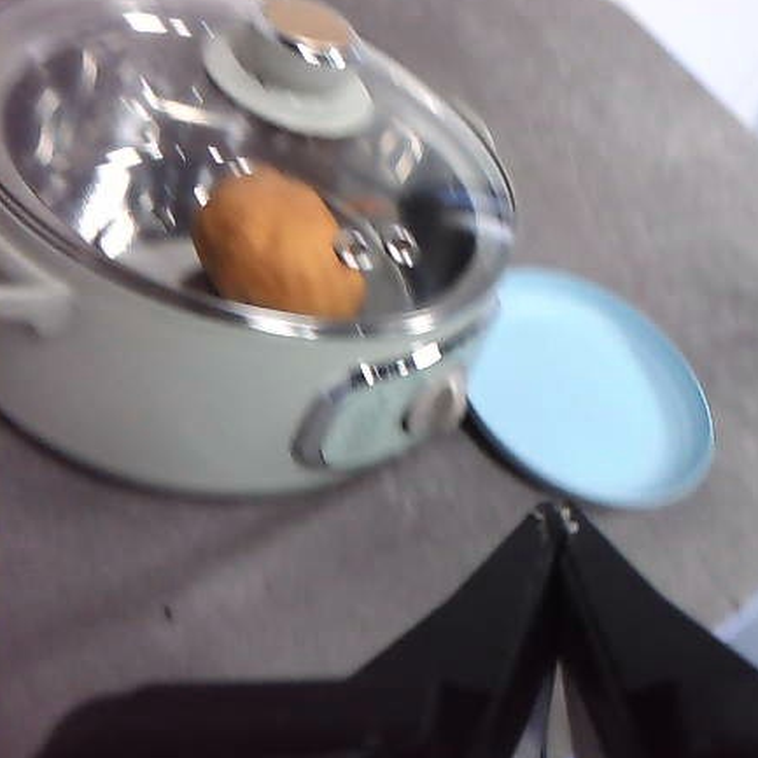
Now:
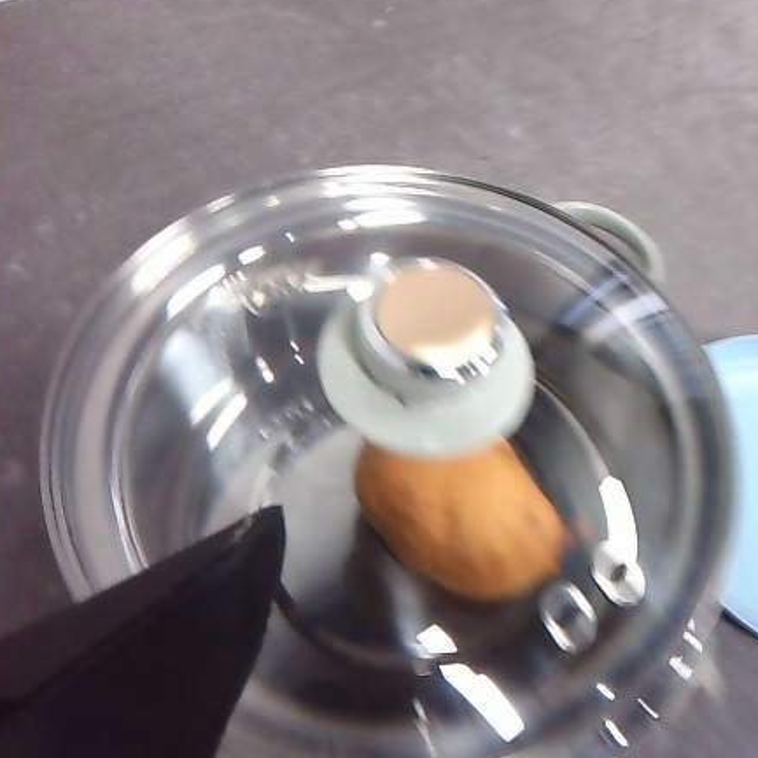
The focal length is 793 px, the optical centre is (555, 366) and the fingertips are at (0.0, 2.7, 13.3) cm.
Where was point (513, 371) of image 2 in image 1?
[355, 101]
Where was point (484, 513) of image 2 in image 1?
[301, 239]
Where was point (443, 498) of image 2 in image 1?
[270, 224]
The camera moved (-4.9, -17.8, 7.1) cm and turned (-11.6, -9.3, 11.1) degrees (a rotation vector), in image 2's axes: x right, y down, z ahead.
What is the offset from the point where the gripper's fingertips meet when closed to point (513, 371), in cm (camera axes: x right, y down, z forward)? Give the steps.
Match in image 1: (355, 101)
Lens distortion: small
Corrected for the turn = (355, 101) rotated by (11.6, 9.3, -11.1) degrees = (410, -44)
Disparity in y = -44 − 371 = -415 px
Pixels from centre = -44 − 366 = -410 px
Depth = (focal length × move down − pixels from centre × move ahead) / disparity = (793 × (-17.8) − (-410) × 7.1) / (-415) = (-14115.4 − (-2911)) / (-415) = -11204.4 / (-415) = 27.0 cm
Right of the camera = (x − centre x) × depth / focal length = (513 − 555) × 27.0 / 793 = -1.4 cm
Down from the camera = (y − centre y) × depth / focal length = (371 − 366) × 27.0 / 793 = 0.2 cm
From the fingertips = (right, down, depth) − fingertips = (-1.4, 0.2, 27.0) − (0.0, 2.7, 13.3) = (-1.4, -2.5, 13.7) cm
Would the fingertips close on that exact spot? no
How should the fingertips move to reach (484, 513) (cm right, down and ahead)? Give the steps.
Match in image 1: (301, 239)
Lens distortion: small
Corrected for the turn = (301, 239) rotated by (11.6, 9.3, -11.1) degrees = (393, 117)
Disparity in y = 117 − 513 = -396 px
Pixels from centre = 117 − 366 = -249 px
Depth = (focal length × move down − pixels from centre × move ahead) / disparity = (793 × (-17.8) − (-249) × 7.1) / (-396) = (-14115.4 − (-1767.9)) / (-396) = -12347.5 / (-396) = 31.2 cm
Right of the camera = (x − centre x) × depth / focal length = (484 − 555) × 31.2 / 793 = -2.8 cm
Down from the camera = (y − centre y) × depth / focal length = (513 − 366) × 31.2 / 793 = 5.8 cm
From the fingertips = (right, down, depth) − fingertips = (-2.8, 5.8, 31.2) − (0.0, 2.7, 13.3) = (-2.8, 3.1, 17.9) cm
Would the fingertips close on that exact spot? no
